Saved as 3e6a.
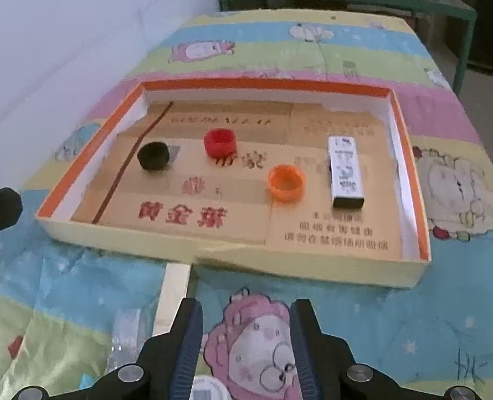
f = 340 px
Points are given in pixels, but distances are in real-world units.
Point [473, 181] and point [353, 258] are 18.0 cm apart.
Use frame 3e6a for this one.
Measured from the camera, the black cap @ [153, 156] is 30.7 cm away.
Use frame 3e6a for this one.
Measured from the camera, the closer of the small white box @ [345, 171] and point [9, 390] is point [9, 390].
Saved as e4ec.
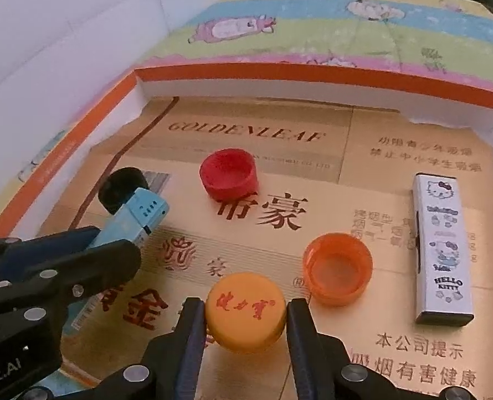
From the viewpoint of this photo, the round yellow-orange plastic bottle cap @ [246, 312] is 11.3 cm away.
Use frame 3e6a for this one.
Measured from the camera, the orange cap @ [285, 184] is 28.0 cm away.
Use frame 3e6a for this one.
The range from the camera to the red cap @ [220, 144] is 30.9 cm.
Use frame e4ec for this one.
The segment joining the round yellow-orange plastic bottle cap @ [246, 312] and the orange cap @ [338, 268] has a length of 5.0 cm.
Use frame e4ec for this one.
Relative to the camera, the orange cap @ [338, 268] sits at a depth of 14.2 cm.
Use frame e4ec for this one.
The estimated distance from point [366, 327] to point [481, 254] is 7.2 cm.
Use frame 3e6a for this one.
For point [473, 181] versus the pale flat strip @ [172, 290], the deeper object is point [473, 181].
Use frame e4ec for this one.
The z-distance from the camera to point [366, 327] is 12.9 cm.
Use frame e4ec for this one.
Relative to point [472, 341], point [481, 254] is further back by 2.4 cm.
